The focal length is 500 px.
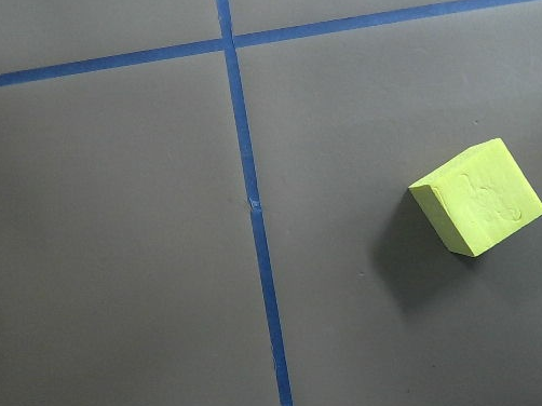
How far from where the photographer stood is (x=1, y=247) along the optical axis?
1.355ft

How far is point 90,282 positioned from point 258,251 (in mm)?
138

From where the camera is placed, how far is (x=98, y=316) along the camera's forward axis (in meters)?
0.409

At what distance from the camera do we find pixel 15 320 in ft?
1.348

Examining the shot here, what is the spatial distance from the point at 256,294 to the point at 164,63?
20.2 centimetres

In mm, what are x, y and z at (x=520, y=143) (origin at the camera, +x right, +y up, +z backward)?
(203, 49, -403)

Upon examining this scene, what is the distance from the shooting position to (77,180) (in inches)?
16.26

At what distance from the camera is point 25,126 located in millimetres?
416

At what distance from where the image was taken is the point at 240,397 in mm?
403

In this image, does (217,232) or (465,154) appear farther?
(217,232)

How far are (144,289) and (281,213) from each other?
0.127 metres

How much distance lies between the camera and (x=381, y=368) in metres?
0.401

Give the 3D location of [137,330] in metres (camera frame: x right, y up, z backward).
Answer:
(-0.108, -0.104, -0.408)

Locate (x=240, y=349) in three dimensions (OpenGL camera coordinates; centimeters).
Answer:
(-2.5, -11.8, -40.5)

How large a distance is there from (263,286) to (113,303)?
12.2 cm

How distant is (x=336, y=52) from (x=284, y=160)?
98mm

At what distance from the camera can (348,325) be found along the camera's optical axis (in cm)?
40.3

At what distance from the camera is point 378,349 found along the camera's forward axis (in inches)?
15.81

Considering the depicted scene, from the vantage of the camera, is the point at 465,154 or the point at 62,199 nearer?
the point at 465,154

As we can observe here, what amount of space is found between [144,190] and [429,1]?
27.8 cm

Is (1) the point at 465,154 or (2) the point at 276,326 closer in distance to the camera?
(1) the point at 465,154
